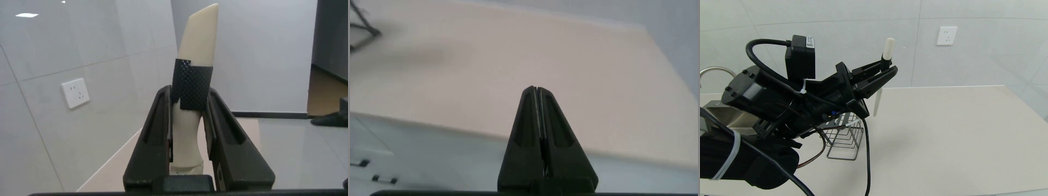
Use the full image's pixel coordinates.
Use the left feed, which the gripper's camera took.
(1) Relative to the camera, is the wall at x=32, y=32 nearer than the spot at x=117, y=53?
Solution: yes
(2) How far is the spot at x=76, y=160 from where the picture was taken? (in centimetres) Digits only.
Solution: 58.9
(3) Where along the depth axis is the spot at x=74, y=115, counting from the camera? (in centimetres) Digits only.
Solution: 58.2
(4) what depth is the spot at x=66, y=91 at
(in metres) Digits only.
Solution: 0.548
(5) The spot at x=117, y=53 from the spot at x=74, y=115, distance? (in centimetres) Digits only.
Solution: 31.6
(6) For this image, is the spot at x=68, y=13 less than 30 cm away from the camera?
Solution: no
